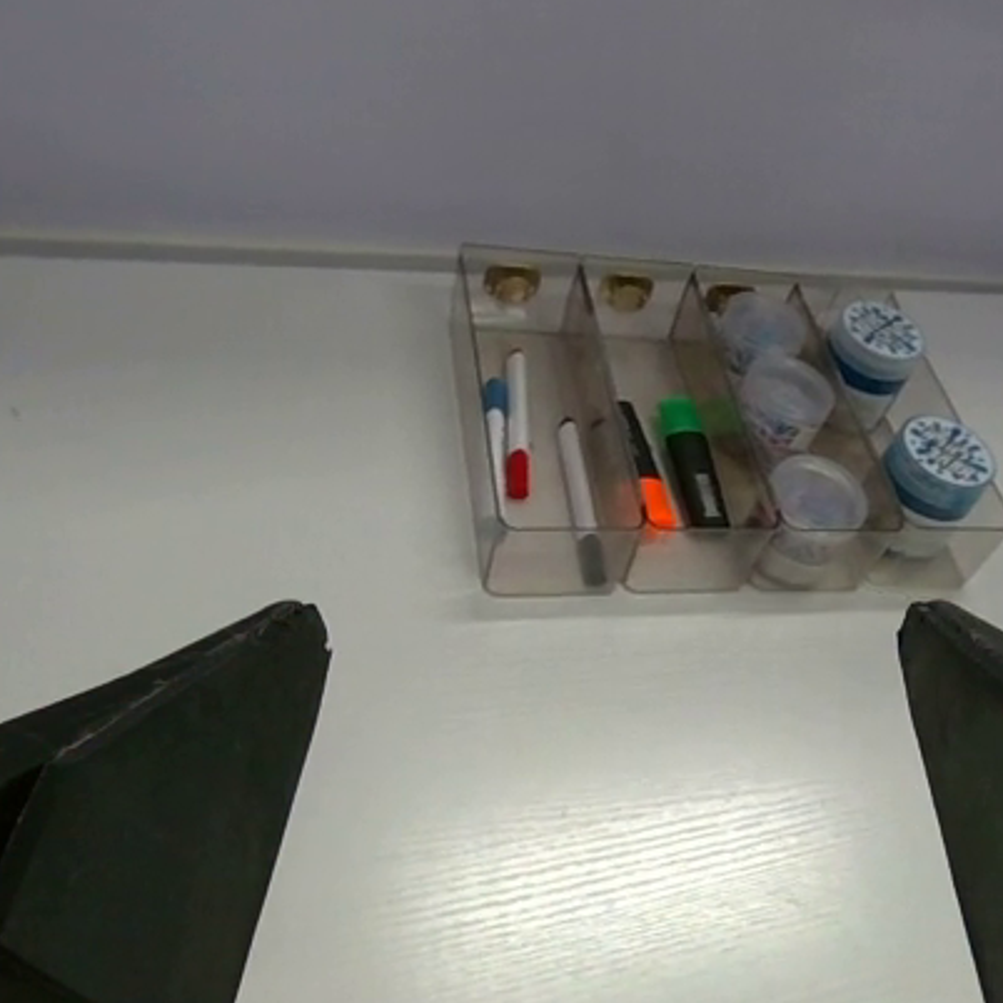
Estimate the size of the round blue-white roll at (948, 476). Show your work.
Actual size ≈ 6.0 cm
Edge pixels: (895, 441), (980, 498)
Size in the image = √((980 − 895)² + (498 − 441)²) = 102 px
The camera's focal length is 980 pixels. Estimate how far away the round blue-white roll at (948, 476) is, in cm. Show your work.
Depth = focal length × actual size ÷ size in the image = 980 × 6.0 ÷ 102 = 57.6 cm
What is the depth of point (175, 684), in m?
0.11
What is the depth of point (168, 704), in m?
0.10
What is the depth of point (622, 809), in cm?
46.6
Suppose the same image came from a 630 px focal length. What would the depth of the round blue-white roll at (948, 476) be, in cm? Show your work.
Depth = focal length × actual size ÷ size in the image = 630 × 6.0 ÷ 102 = 37.1 cm
